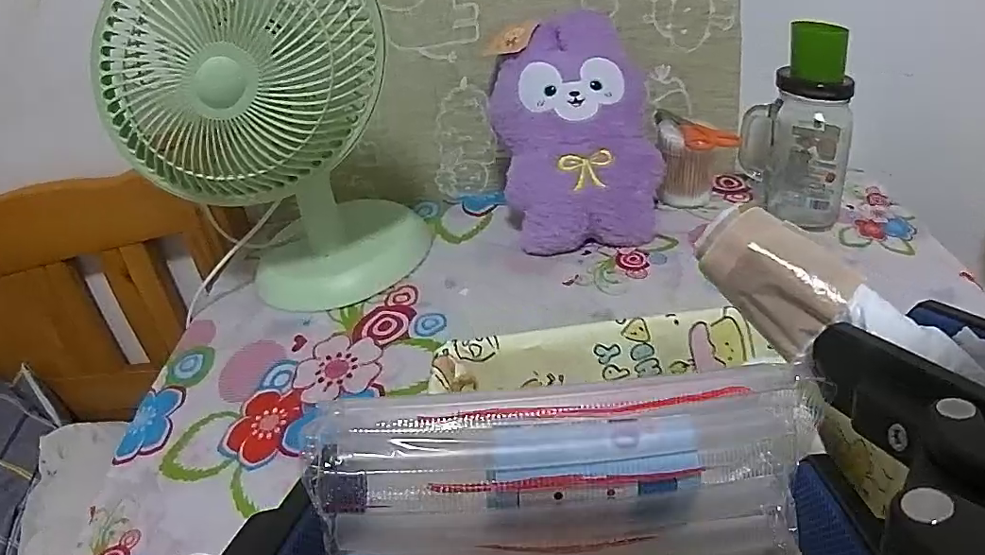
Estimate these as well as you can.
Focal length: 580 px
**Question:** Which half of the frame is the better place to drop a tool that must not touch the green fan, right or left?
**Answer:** right

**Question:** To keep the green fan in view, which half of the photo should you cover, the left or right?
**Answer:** right

